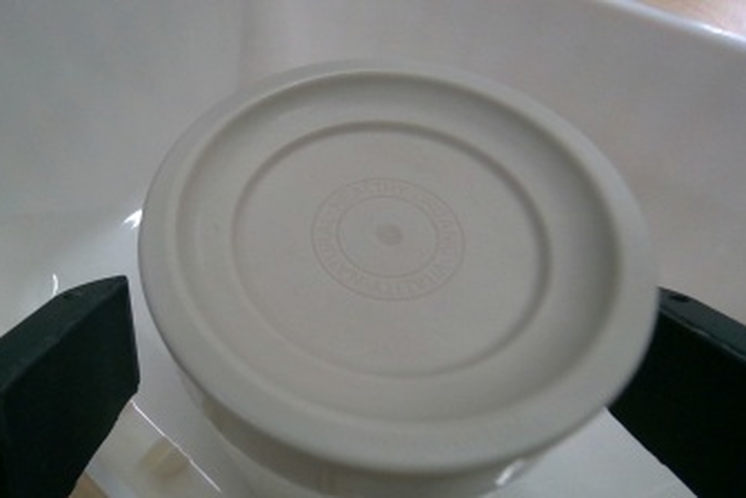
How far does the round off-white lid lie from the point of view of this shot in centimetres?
roughly 7.8cm
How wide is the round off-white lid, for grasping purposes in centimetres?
roughly 7.5cm
